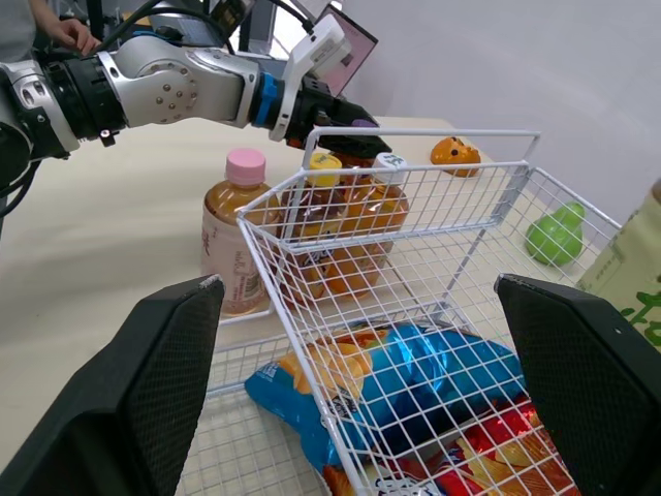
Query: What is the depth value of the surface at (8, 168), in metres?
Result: 0.268 metres
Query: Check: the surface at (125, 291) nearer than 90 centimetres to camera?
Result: yep
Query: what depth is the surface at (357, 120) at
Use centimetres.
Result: 37.1 centimetres
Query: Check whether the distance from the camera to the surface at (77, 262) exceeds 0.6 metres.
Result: nope
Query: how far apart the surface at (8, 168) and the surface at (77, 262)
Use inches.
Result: 5.3 inches
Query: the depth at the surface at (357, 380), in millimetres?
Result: 247 millimetres
